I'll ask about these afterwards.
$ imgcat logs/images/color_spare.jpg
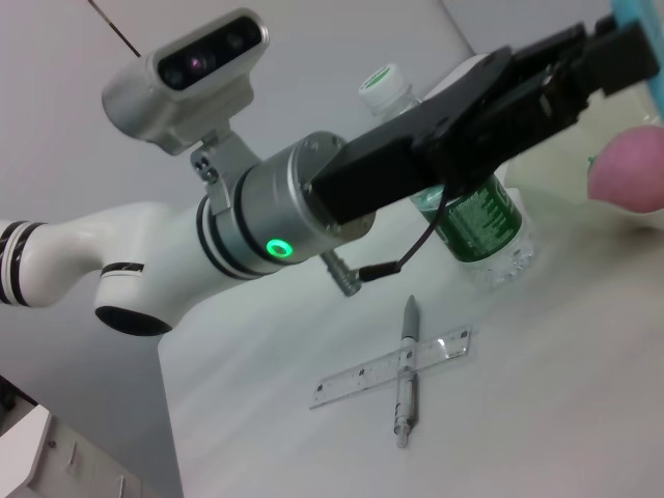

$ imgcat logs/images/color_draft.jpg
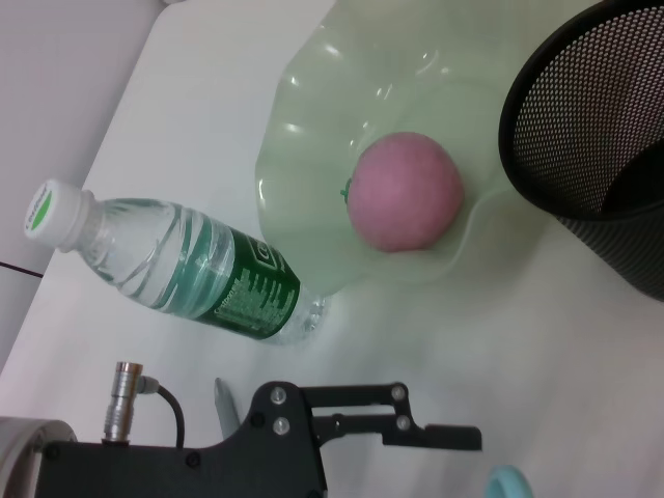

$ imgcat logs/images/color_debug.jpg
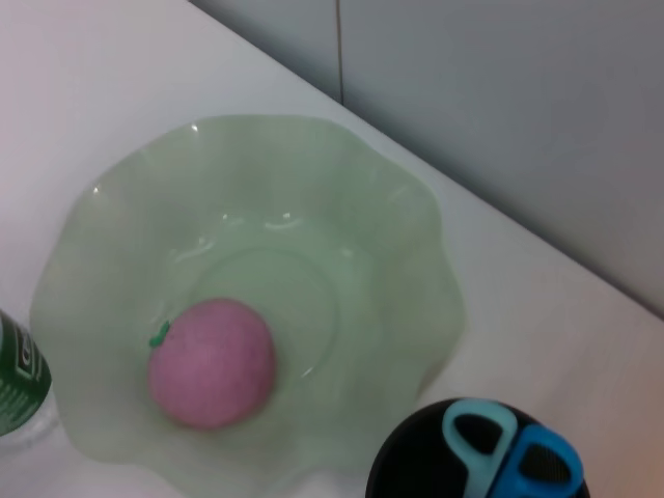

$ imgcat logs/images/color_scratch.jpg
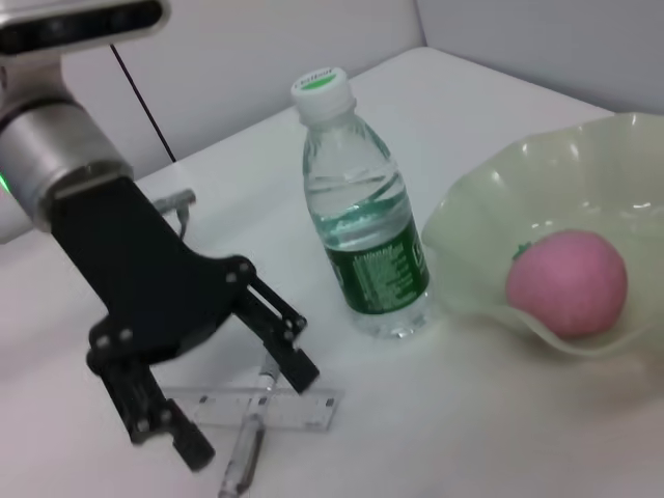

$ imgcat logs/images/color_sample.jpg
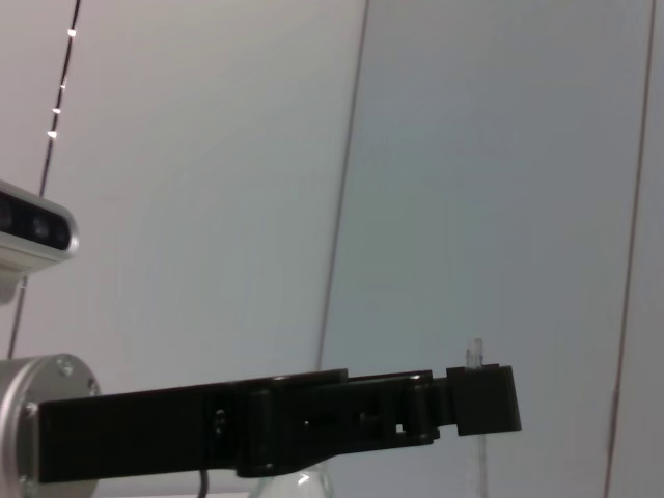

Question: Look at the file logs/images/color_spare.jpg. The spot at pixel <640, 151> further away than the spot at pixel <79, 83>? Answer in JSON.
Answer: {"value": false}

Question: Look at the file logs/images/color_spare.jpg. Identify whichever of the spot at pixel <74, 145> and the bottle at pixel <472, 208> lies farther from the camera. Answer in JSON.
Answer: {"value": "spot at pixel <74, 145>"}

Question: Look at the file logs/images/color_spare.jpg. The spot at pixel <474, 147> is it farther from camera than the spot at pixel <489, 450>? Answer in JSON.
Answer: {"value": false}

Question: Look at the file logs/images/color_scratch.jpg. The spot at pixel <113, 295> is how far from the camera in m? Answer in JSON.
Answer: {"value_m": 0.295}

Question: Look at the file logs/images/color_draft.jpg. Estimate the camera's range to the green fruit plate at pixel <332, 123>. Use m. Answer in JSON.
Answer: {"value_m": 0.422}

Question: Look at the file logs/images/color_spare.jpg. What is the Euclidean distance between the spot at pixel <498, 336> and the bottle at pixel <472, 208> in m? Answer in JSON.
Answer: {"value_m": 0.091}

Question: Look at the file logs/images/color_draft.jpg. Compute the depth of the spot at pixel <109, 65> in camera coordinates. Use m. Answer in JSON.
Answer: {"value_m": 0.746}

